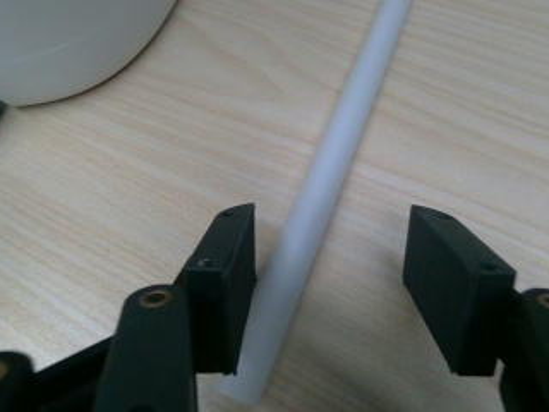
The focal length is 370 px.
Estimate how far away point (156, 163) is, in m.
0.129
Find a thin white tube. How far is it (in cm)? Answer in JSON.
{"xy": [280, 284], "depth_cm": 10.9}
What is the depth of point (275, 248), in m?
0.114
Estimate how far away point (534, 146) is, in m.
0.132
